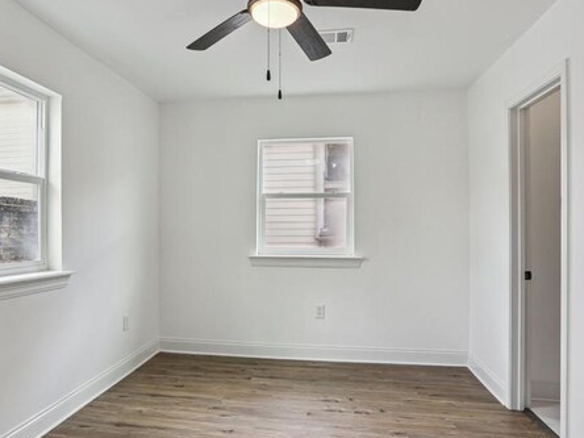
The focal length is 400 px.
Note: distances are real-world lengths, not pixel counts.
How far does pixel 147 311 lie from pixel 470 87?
3589mm

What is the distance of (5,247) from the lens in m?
2.23

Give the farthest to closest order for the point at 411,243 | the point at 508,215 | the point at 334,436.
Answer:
the point at 411,243, the point at 508,215, the point at 334,436

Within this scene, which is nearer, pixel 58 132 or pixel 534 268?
pixel 58 132

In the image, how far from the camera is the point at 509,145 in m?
2.89

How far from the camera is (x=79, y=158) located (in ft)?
9.05

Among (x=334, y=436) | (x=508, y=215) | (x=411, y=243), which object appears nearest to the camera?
(x=334, y=436)

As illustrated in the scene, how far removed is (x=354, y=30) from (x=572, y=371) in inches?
90.3

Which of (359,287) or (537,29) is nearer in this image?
(537,29)

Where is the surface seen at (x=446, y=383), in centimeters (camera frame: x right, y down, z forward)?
(126, 135, 332)

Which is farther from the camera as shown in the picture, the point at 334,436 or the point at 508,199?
the point at 508,199

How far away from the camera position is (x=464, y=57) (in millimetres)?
3100

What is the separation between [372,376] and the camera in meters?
3.44

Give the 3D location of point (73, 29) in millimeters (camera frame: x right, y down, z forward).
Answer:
(-1372, -1180, 2508)

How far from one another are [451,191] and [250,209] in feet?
6.17

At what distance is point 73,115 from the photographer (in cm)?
269

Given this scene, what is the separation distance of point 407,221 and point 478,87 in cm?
126

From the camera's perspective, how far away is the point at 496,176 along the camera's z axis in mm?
3123

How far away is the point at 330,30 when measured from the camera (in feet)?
8.61

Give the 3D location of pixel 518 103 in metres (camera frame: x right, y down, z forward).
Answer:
(1.48, -0.75, 2.78)

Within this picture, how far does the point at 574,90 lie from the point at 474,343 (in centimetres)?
227

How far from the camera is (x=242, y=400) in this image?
2.88 m

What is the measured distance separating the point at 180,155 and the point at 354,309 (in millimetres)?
2281
